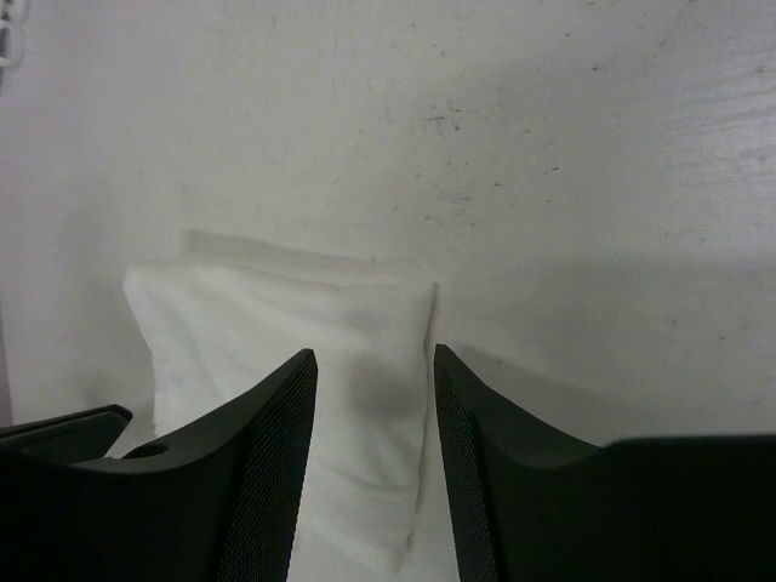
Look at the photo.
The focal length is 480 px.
Q: Compute the distance along the gripper's forward axis from the finger tips to the white fabric located at (220, 324).
A: 1.8 inches
Q: Sideways adjustment for the white fabric located at (220, 324)?
A: 2.8 inches to the left
